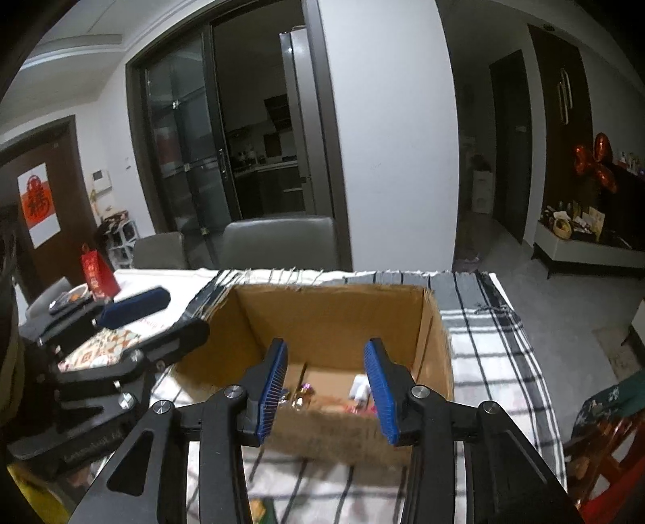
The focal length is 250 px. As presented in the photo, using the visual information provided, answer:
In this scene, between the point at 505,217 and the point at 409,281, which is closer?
the point at 409,281

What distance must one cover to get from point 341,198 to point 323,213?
248 millimetres

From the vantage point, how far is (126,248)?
63.42 inches

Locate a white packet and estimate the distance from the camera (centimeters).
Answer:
[360,390], 29.1 centimeters

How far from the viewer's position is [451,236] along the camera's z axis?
1.242 metres

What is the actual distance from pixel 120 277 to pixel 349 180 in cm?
119.5

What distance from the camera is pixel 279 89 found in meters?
2.660

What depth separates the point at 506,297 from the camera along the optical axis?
417 mm

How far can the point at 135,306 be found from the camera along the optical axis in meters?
0.132

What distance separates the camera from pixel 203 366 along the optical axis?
230mm

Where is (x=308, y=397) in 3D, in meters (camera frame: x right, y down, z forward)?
(-0.023, 0.161, 0.306)

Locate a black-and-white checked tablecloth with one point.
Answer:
(484, 343)

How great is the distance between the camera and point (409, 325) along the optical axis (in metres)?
0.276

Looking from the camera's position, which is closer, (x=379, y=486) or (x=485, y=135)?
(x=379, y=486)

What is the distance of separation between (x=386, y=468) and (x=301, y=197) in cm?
338.5

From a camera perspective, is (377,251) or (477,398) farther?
(377,251)

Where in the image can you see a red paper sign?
(38, 202)

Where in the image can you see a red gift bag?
(97, 274)

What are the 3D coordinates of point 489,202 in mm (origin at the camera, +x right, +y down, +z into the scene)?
(2200, -1008, 2705)

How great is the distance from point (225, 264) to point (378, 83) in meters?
1.057

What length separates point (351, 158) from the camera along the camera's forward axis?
1.148m
